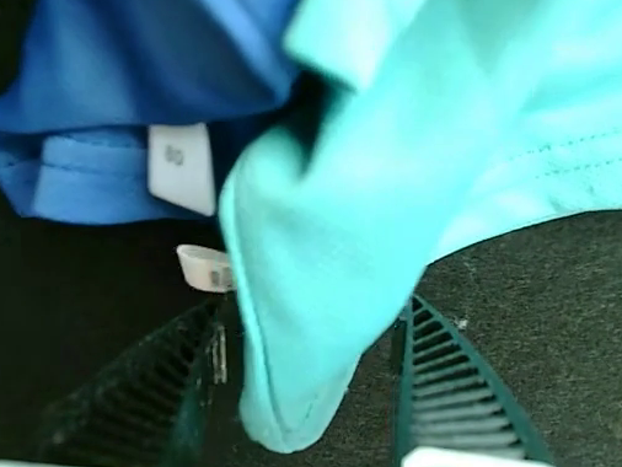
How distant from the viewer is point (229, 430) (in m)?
0.174

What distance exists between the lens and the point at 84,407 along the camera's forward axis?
3.41 inches

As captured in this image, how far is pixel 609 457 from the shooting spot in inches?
7.45

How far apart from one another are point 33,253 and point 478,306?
120 millimetres

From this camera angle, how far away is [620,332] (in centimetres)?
16.4

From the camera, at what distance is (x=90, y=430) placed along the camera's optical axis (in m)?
0.083

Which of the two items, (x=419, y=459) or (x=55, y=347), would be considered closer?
(x=419, y=459)

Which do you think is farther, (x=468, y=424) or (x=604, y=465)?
(x=604, y=465)

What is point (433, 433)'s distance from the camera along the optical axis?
3.46 inches

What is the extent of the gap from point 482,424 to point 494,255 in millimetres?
69

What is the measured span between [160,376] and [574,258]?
0.371 feet

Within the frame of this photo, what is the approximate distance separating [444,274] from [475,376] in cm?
5.5

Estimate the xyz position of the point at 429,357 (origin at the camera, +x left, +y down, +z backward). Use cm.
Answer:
(-2.2, 2.3, -10.6)

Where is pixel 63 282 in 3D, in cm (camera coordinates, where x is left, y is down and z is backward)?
(6.6, 1.3, -14.6)

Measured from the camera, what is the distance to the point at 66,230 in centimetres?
14.0

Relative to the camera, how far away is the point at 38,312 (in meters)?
0.150

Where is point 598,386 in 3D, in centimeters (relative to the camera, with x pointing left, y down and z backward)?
(-8.5, 4.6, -17.3)

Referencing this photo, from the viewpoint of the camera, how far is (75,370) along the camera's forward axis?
0.522ft

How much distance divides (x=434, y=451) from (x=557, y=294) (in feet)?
0.303

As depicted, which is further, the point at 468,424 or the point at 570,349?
the point at 570,349
